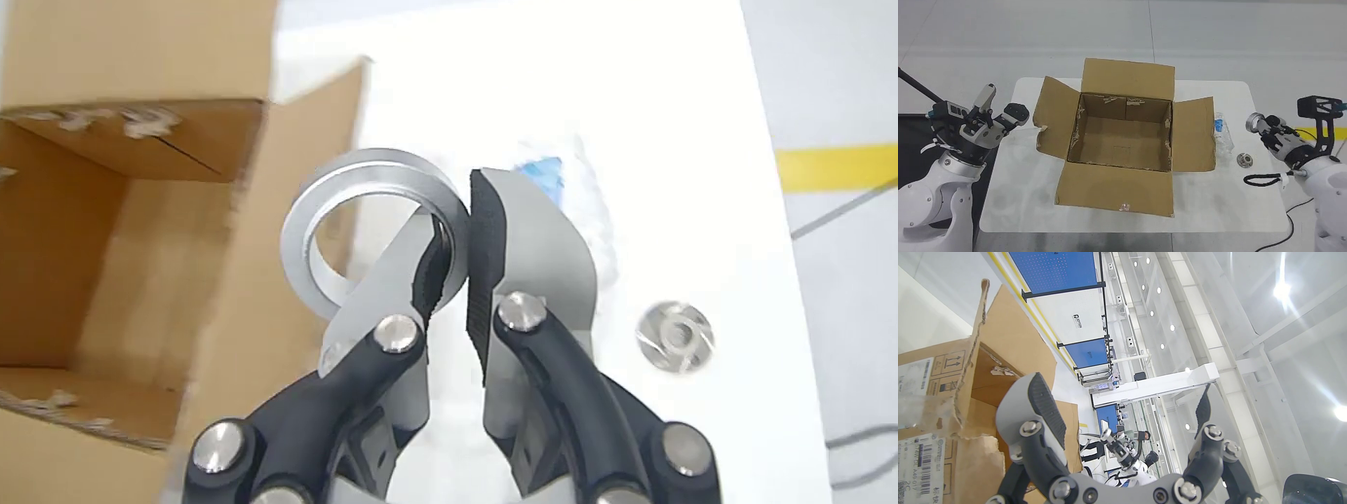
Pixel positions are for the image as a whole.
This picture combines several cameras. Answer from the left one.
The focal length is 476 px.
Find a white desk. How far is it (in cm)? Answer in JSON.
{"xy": [692, 78], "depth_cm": 43.9}
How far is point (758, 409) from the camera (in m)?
0.345
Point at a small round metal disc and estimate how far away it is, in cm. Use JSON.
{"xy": [674, 337], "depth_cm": 37.3}
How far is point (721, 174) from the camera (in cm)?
40.6
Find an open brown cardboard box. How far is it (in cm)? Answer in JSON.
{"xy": [38, 252], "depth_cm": 45.1}
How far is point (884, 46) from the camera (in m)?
0.976
